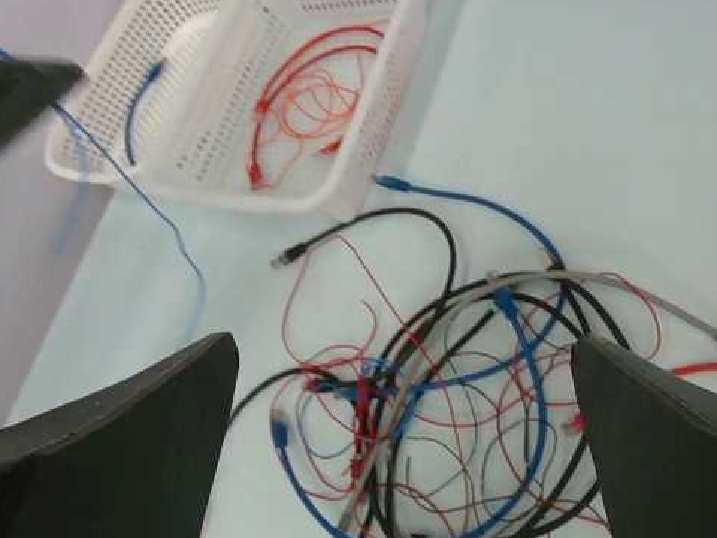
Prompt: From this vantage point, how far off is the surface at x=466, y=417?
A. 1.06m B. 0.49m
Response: B

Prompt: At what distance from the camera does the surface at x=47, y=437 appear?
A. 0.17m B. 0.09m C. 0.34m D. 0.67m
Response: B

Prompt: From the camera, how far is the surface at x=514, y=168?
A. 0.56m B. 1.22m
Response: A

